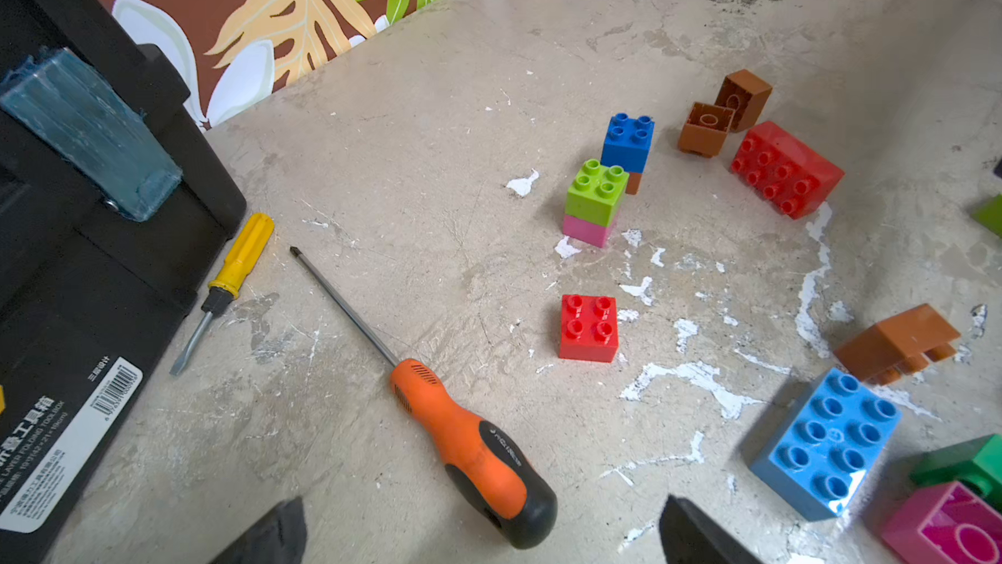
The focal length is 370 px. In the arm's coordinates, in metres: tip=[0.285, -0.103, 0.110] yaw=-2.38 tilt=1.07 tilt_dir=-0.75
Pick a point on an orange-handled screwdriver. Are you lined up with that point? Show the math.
Orange-handled screwdriver: at (492, 474)
Where the gripper would land if lowered vertically: (508, 547)
Error right in the picture ≈ -0.006 m
Error up in the picture ≈ 0.025 m
Picture right, in the arm's axes = (cos(yaw), sin(yaw)) = (cos(-2.38), sin(-2.38)) = (-0.724, -0.690)
Picture up, in the arm's axes = (-sin(yaw), cos(yaw)) = (0.690, -0.724)
Move = error right · picture right + error up · picture up = -0.006 · (-0.724, -0.690) + 0.025 · (0.690, -0.724) = (0.022, -0.014) m
Target = tip + move = (0.285, -0.103) + (0.022, -0.014) = (0.307, -0.117) m
Length of the move = √(0.022² + (-0.014)²) = 0.026 m
Lined up (within 0.02 m)? 0.026 ≥ 0.02, so no
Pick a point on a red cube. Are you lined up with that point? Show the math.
Red cube: at (588, 314)
Where the gripper would land if lowered vertically: (508, 547)
Error right in the picture ≈ 0.050 m
Error up in the picture ≈ 0.109 m
Picture right, in the arm's axes = (cos(yaw), sin(yaw)) = (cos(-2.38), sin(-2.38)) = (-0.724, -0.690)
Picture up, in the arm's axes = (-sin(yaw), cos(yaw)) = (0.690, -0.724)
Move = error right · picture right + error up · picture up = 0.050 · (-0.724, -0.690) + 0.109 · (0.690, -0.724) = (0.039, -0.113) m
Target = tip + move = (0.285, -0.103) + (0.039, -0.113) = (0.324, -0.216) m
Length of the move = √(0.039² + (-0.113)²) = 0.120 m
Lined up (within 0.02 m)? 0.120 ≥ 0.02, so no
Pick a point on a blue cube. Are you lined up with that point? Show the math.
Blue cube: at (814, 463)
Where the gripper would land if lowered vertically: (508, 547)
Error right in the picture ≈ 0.139 m
Error up in the picture ≈ 0.030 m
Picture right, in the arm's axes = (cos(yaw), sin(yaw)) = (cos(-2.38), sin(-2.38)) = (-0.724, -0.690)
Picture up, in the arm's axes = (-sin(yaw), cos(yaw)) = (0.690, -0.724)
Move = error right · picture right + error up · picture up = 0.139 · (-0.724, -0.690) + 0.030 · (0.690, -0.724) = (-0.080, -0.118) m
Target = tip + move = (0.285, -0.103) + (-0.080, -0.118) = (0.205, -0.221) m
Length of the move = √((-0.080)² + (-0.118)²) = 0.143 m
Lined up (within 0.02 m)? 0.143 ≥ 0.02, so no
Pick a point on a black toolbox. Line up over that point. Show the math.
Black toolbox: at (77, 284)
Where the gripper would land if lowered vertically: (508, 547)
Error right in the picture ≈ -0.221 m
Error up in the picture ≈ 0.110 m
Picture right, in the arm's axes = (cos(yaw), sin(yaw)) = (cos(-2.38), sin(-2.38)) = (-0.724, -0.690)
Picture up, in the arm's axes = (-sin(yaw), cos(yaw)) = (0.690, -0.724)
Move = error right · picture right + error up · picture up = -0.221 · (-0.724, -0.690) + 0.110 · (0.690, -0.724) = (0.236, 0.073) m
Target = tip + move = (0.285, -0.103) + (0.236, 0.073) = (0.521, -0.030) m
Length of the move = √(0.236² + 0.073²) = 0.247 m
Already lined up (within 0.02 m)? 0.247 ≥ 0.02, so no
